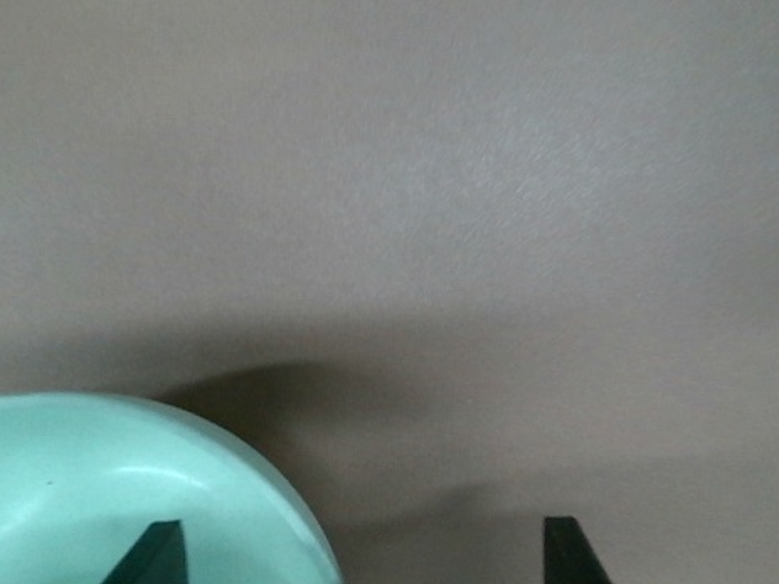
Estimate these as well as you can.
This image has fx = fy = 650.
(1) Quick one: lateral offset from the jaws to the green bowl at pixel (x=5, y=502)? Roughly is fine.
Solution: 0.10 m to the left
